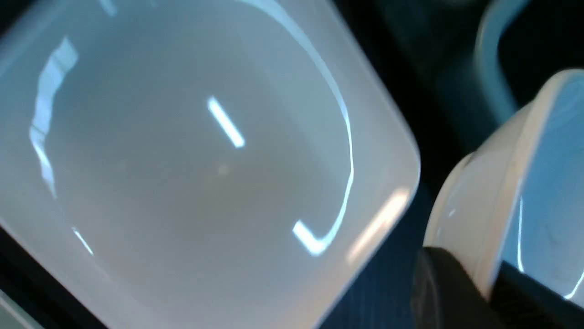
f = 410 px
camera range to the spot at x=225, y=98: 26 centimetres
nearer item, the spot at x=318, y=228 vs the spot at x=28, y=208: The spot at x=28, y=208
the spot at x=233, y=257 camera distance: 28 centimetres
